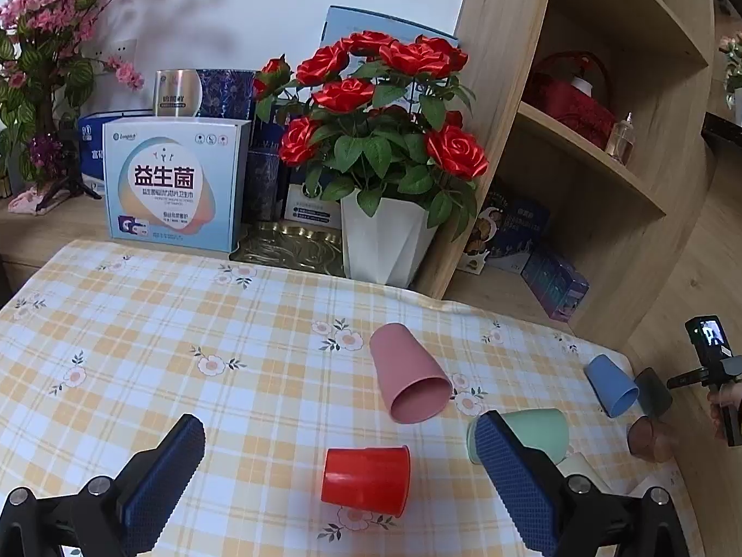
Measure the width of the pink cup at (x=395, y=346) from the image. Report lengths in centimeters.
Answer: 6 centimeters
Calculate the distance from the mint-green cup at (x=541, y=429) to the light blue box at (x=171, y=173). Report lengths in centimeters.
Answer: 65 centimeters
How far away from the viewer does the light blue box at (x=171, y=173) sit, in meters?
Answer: 0.48 meters
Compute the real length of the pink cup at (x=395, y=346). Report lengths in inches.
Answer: 5 inches
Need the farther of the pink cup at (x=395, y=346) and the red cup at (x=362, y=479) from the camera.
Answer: the pink cup
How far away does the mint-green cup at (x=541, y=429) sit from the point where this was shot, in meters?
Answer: 0.30 meters
